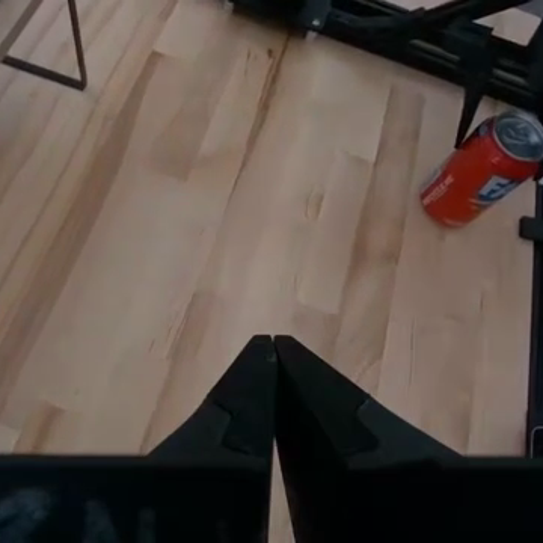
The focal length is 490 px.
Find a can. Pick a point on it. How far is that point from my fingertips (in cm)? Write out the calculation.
Where the fingertips would meet: pixel (276, 361), depth ≈ 11.0 cm
Can: pixel (493, 160), depth ≈ 42.9 cm
Ahead = object depth - fingertip depth = 42.9 - 11.0 = 31.9 cm
Right of the fingertips ≈ 22.2 cm
Down from the fingertips ≈ -12.1 cm
Distance = √(ahead² + right² + down²) = √(31.9² + 22.2² + (-12.1)²) = 40.7 cm
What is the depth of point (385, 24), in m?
0.58
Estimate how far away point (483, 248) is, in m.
0.53
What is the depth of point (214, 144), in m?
0.52
